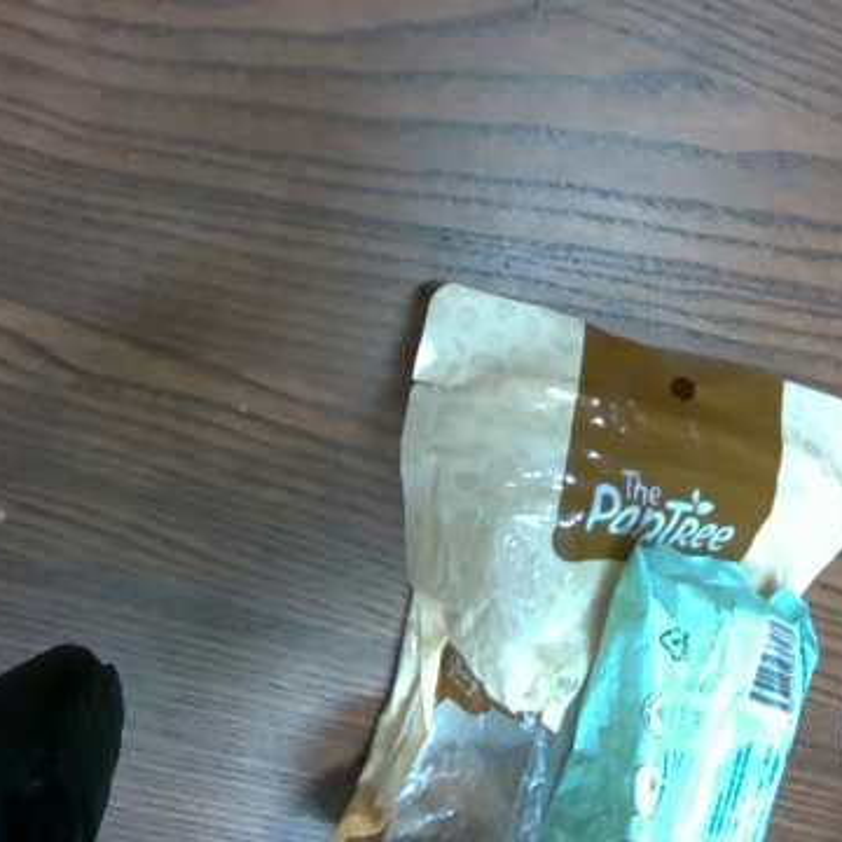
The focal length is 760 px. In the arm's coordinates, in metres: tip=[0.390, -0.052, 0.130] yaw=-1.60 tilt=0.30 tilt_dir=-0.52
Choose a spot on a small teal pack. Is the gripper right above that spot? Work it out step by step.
Small teal pack: pixel (700, 677)
Where the gripper would land: (414, 473)
Gap right in the picture ≈ 0.074 m
Gap up in the picture ≈ -0.052 m
Picture right, in the arm's axes = (cos(yaw), sin(yaw)) = (cos(-1.60), sin(-1.60)) = (-0.029, -1.000)
Picture up, in the arm's axes = (-sin(yaw), cos(yaw)) = (1.000, -0.029)
Move = gap right · picture right + gap up · picture up = 0.074 · (-0.029, -1.000) + (-0.052) · (1.000, -0.029) = (-0.054, -0.072) m
Target = tip + move = (0.390, -0.052) + (-0.054, -0.072) = (0.336, -0.124) m
Length of the move = √((-0.054)² + (-0.072)²) = 0.090 m
Lined up (within 0.02 m)? 0.090 ≥ 0.02, so no
